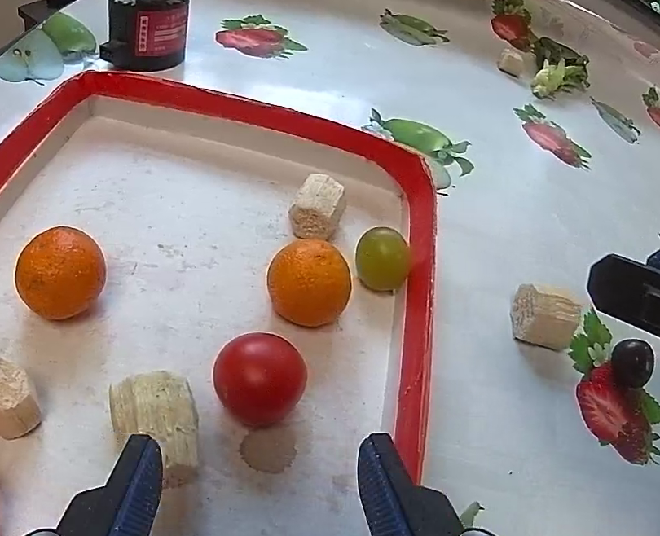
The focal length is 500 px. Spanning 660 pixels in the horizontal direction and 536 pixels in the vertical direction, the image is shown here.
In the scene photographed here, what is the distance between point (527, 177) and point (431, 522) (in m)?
0.312

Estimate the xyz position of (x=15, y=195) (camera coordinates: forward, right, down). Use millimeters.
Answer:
(210, -152, -40)

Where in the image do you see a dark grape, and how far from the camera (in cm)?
(632, 362), 23.1 cm

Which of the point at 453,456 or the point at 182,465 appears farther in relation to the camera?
the point at 453,456

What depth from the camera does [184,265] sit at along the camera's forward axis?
211 millimetres

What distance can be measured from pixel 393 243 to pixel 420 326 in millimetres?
42

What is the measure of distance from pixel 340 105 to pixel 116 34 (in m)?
0.163

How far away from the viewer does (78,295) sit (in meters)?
0.168

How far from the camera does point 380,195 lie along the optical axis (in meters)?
0.278

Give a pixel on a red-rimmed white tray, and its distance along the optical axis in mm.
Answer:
(419, 305), 206 mm

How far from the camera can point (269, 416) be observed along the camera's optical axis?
164 millimetres

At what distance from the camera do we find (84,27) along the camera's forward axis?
315 millimetres

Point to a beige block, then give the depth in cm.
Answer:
(545,314), 22.6 cm

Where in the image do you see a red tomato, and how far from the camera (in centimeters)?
[260,375], 16.0 centimeters

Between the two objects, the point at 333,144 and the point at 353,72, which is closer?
the point at 333,144

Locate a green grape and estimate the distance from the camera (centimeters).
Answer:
(382, 257), 21.9 centimeters

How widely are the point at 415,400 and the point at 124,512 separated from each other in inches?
4.52

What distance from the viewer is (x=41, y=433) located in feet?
0.482

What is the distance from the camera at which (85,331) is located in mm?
178

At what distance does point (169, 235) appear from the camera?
22.0 cm

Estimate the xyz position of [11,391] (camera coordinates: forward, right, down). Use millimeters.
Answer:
(136, -103, 39)

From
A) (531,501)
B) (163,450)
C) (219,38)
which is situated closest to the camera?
(163,450)
